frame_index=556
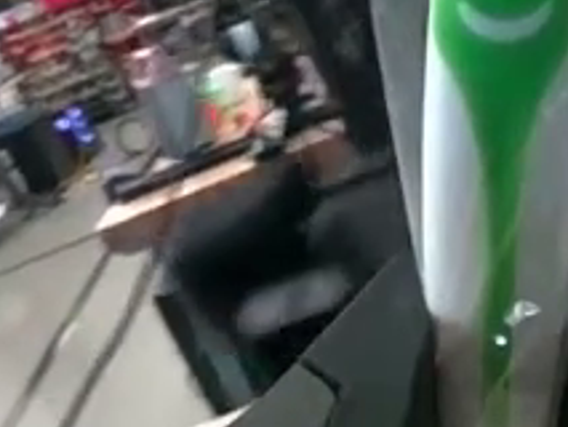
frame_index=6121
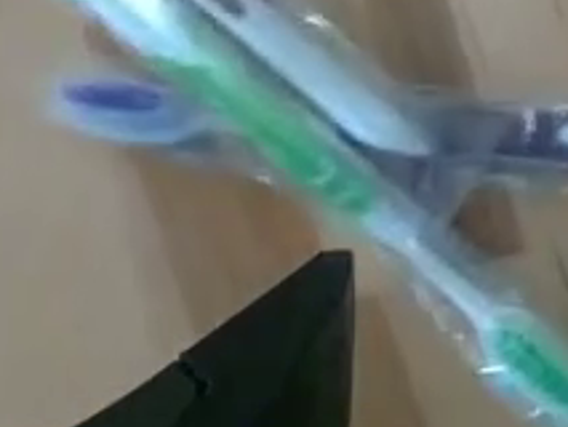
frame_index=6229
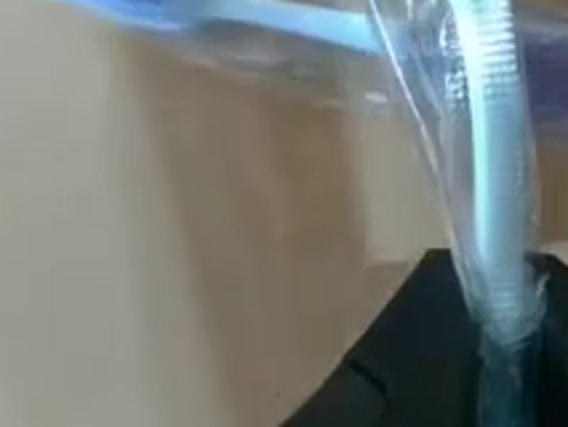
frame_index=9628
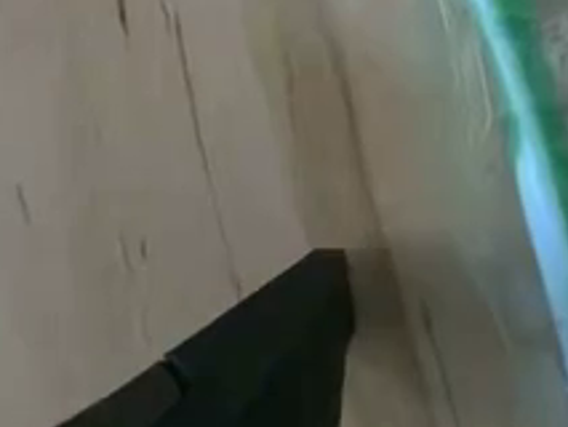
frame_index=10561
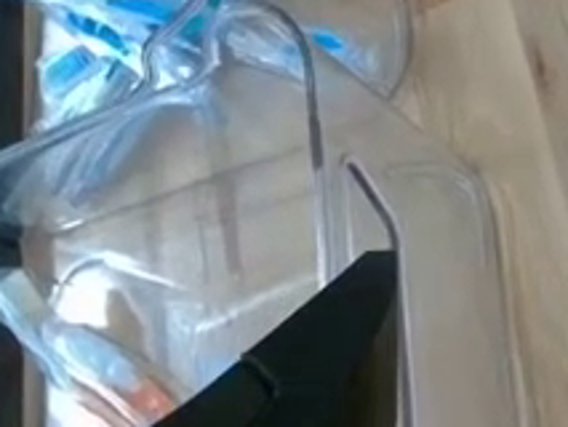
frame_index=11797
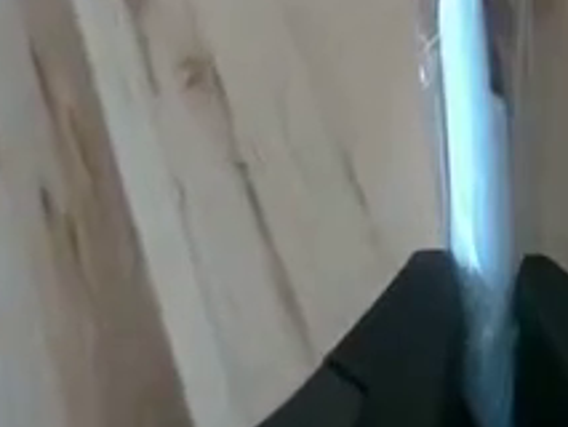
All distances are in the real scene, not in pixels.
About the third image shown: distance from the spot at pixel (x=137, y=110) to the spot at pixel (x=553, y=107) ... 7 cm.
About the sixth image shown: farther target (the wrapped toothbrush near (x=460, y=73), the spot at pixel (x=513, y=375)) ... The wrapped toothbrush near (x=460, y=73).
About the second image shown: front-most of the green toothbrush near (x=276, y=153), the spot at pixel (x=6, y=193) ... The green toothbrush near (x=276, y=153).
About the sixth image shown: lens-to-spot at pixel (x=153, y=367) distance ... 12 cm.
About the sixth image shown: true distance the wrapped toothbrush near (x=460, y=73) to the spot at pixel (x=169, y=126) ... 4 cm.
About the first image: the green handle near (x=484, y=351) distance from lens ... 9 cm.
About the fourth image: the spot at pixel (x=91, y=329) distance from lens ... 11 cm.
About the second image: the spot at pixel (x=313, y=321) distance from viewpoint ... 9 cm.
